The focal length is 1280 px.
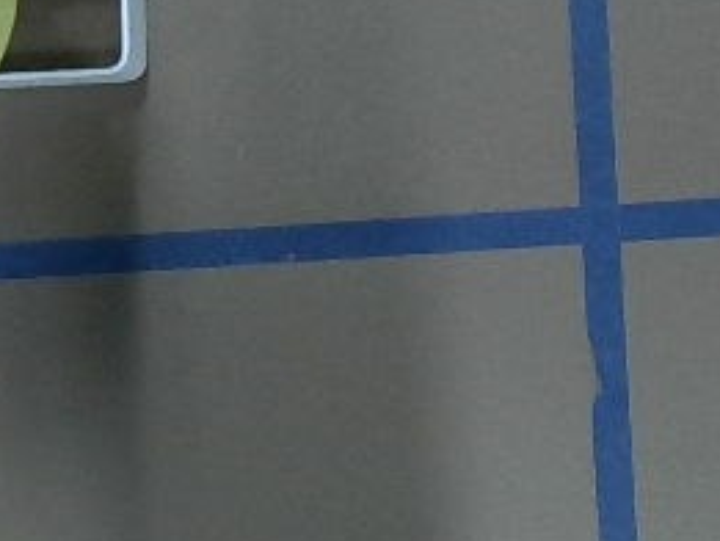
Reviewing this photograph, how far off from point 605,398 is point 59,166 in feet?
0.51

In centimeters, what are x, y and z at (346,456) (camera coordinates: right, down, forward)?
(-0.3, 4.8, 33.9)

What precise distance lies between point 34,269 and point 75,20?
67 millimetres

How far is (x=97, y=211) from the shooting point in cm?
34.7

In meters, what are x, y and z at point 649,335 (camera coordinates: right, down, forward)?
(0.075, 0.017, 0.324)

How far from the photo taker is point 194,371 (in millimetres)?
344

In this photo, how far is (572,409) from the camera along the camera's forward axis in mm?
329

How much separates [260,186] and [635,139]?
99 millimetres

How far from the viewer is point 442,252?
332mm

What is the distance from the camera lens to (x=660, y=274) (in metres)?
0.32

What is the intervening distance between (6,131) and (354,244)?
0.10 m

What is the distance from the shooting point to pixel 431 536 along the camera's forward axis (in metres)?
0.34

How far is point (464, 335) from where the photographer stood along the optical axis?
332 mm

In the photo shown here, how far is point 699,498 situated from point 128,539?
0.15 meters

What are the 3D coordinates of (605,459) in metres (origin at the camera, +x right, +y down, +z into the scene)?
(0.063, 0.049, 0.328)

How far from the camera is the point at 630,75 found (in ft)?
1.06

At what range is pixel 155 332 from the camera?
0.35 m

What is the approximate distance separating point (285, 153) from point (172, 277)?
0.04m
